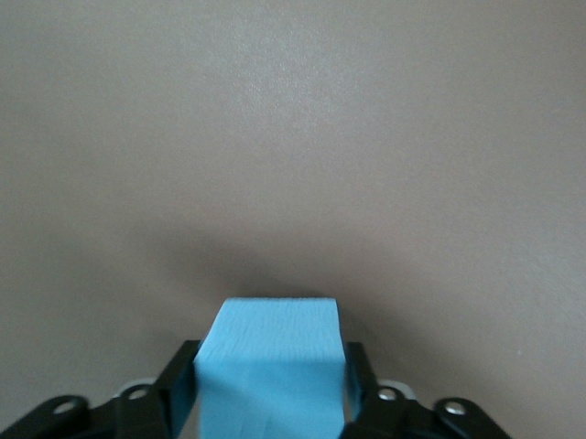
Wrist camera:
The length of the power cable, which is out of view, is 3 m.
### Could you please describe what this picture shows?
A light blue block sits between the black fingers of a gripper, above a plain greyish-beige surface with soft shadows on it.

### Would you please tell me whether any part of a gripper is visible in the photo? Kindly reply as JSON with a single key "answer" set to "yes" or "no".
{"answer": "yes"}

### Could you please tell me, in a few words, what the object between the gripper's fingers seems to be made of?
Painted wood, it seems

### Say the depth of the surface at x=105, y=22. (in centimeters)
18.1

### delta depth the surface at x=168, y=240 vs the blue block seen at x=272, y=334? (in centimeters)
4.5

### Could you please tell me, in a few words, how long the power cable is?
3 m

